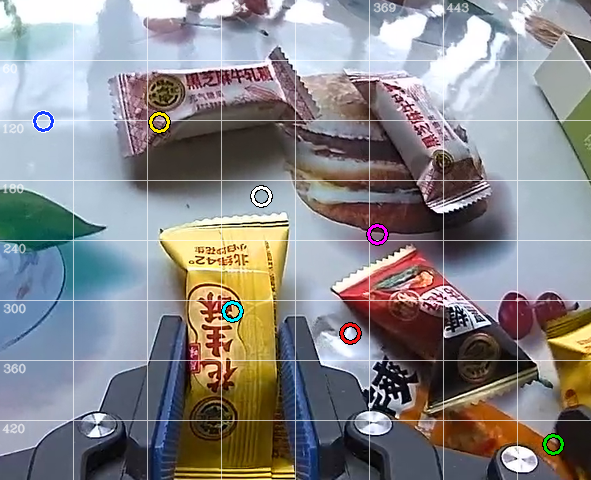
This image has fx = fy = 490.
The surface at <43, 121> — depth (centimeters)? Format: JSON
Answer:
{"estimate_cm": 15.7}
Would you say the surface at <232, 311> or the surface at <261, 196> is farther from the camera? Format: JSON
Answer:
{"estimate": "surface at <261, 196>"}
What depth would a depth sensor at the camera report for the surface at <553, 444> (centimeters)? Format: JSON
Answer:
{"estimate_cm": 14.8}
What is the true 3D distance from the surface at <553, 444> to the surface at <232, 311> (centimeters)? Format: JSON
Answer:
{"estimate_cm": 12.8}
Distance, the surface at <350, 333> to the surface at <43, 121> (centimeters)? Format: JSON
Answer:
{"estimate_cm": 13.1}
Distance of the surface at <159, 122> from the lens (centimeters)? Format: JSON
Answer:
{"estimate_cm": 15.4}
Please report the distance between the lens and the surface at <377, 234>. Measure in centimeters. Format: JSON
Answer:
{"estimate_cm": 17.3}
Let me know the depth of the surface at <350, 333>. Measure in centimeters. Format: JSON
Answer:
{"estimate_cm": 15.0}
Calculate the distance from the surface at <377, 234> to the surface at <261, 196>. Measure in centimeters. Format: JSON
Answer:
{"estimate_cm": 4.3}
